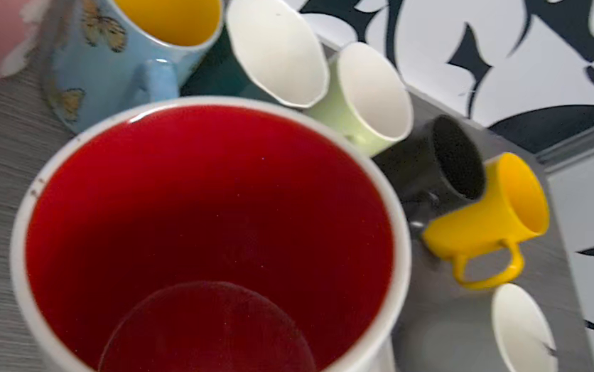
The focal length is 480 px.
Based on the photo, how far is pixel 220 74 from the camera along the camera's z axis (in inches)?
12.34

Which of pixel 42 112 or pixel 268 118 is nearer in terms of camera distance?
pixel 268 118

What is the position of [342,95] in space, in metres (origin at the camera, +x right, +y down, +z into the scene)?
(0.030, -0.061, 0.383)

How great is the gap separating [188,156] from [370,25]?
545 mm

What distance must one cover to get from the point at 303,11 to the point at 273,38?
249mm

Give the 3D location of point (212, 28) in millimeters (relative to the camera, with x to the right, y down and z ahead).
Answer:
(-54, -89, 298)

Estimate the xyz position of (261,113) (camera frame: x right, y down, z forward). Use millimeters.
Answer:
(-9, -16, 120)

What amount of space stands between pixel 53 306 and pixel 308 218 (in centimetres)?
6.7

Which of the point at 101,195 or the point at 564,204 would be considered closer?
the point at 101,195

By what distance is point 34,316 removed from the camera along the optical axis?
7.7 cm

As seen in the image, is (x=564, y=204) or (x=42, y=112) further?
(x=564, y=204)

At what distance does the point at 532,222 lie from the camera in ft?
1.76

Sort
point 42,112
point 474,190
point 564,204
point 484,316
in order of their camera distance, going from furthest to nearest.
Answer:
point 564,204, point 474,190, point 484,316, point 42,112

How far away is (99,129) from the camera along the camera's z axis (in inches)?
4.17

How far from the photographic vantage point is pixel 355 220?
0.12m

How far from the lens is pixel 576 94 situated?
2.595ft

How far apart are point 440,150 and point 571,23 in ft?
0.93

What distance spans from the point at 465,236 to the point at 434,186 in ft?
0.34

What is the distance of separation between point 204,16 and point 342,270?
0.23 metres

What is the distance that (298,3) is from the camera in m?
0.59

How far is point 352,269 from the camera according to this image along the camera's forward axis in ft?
0.39

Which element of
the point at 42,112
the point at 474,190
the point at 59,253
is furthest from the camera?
the point at 474,190

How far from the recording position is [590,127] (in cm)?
86.0
